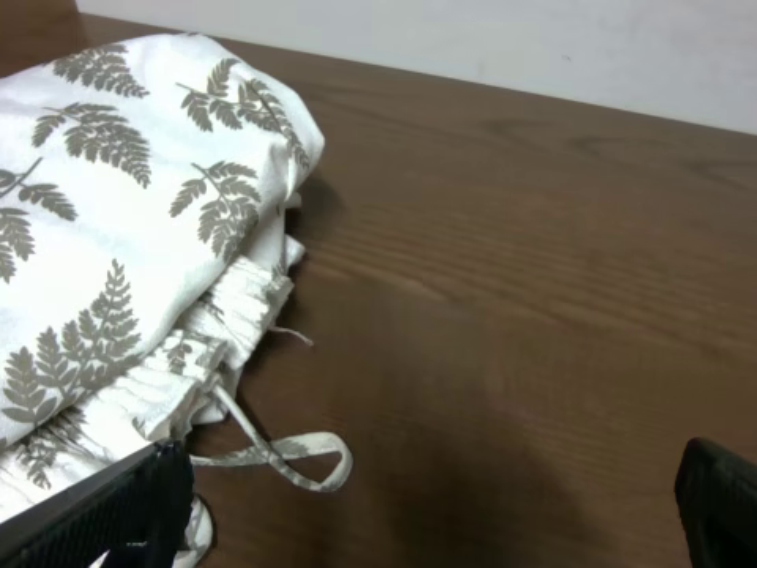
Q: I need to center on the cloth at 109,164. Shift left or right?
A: The answer is left.
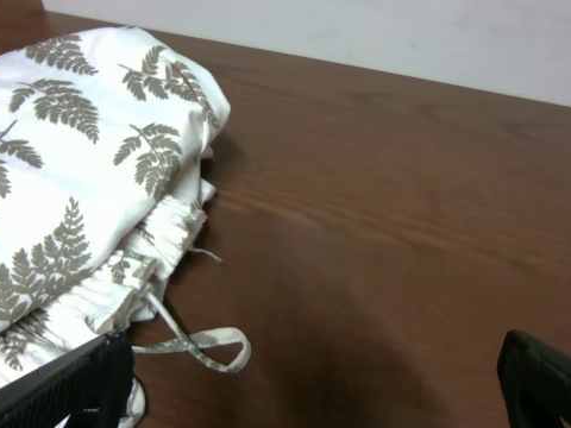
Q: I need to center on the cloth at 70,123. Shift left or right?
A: The answer is left.
